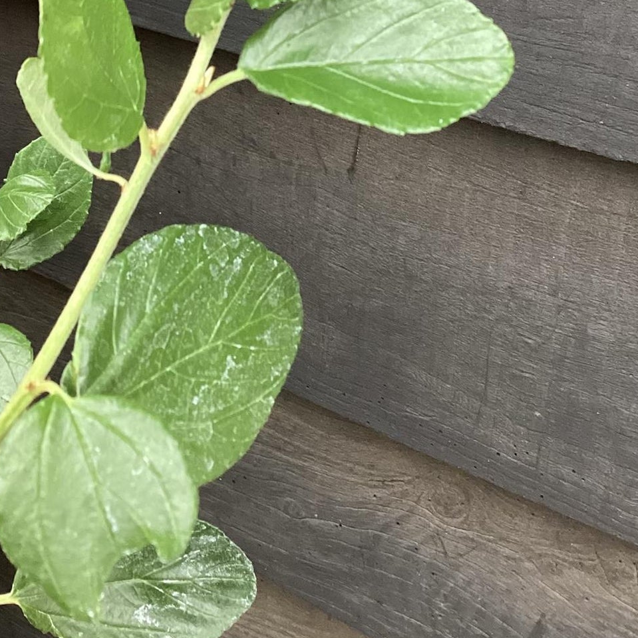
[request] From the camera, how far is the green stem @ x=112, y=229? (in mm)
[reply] 423 mm
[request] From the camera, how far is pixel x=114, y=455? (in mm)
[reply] 398 mm
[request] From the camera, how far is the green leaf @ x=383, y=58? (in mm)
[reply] 403 mm
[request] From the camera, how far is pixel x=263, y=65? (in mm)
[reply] 415 mm
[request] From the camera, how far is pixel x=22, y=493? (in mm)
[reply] 396 mm
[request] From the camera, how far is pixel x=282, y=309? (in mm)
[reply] 450 mm
